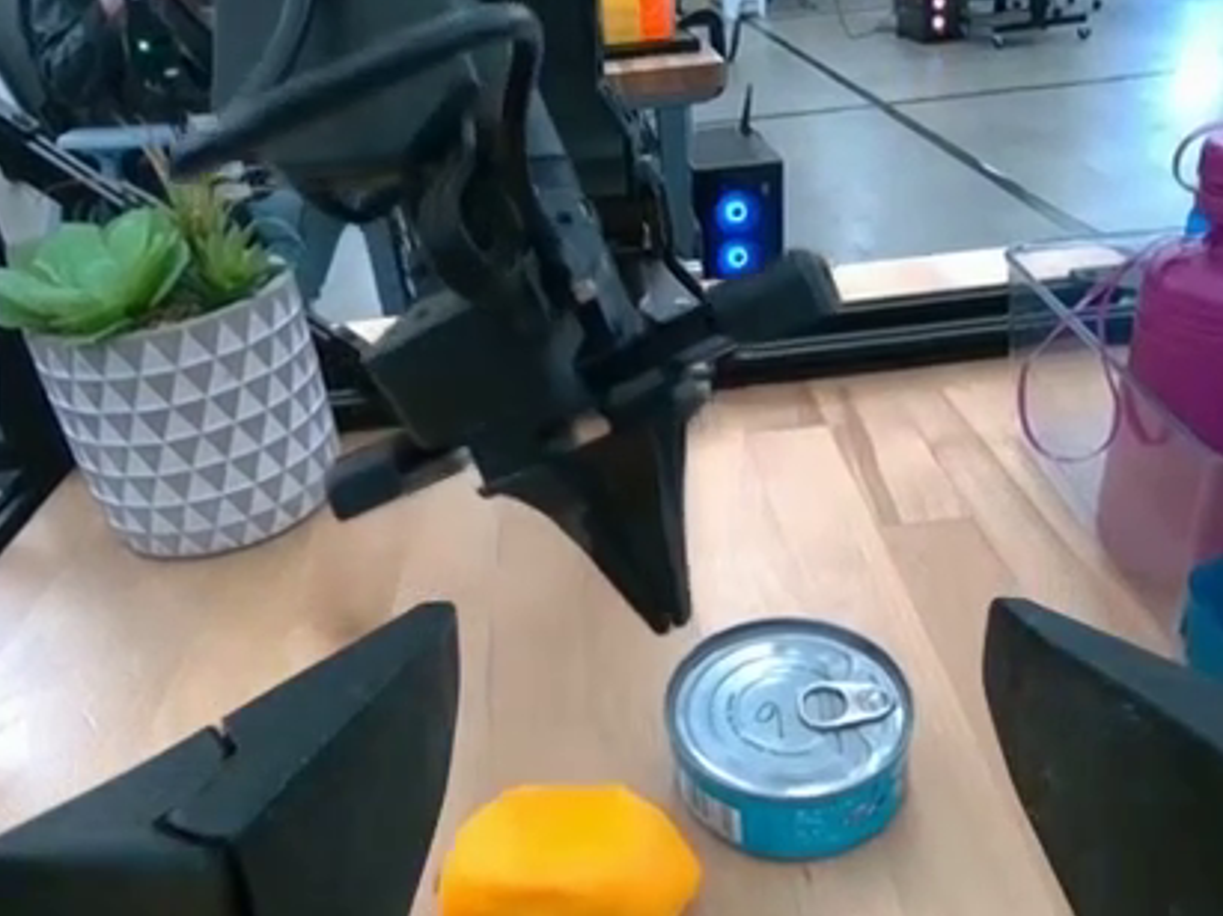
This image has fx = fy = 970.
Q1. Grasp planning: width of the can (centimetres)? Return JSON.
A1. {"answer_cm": 8.1}

